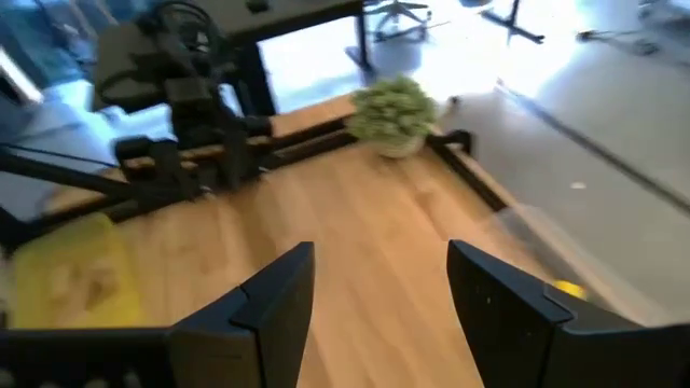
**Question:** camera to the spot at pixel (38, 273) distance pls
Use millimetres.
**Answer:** 519

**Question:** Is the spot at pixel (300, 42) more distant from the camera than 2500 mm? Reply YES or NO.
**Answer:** YES.

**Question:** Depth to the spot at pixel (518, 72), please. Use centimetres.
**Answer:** 254.3

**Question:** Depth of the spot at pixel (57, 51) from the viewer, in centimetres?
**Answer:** 294.9

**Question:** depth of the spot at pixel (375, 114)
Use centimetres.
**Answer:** 59.1

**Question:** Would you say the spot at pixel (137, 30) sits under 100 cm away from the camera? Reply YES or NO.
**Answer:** YES.

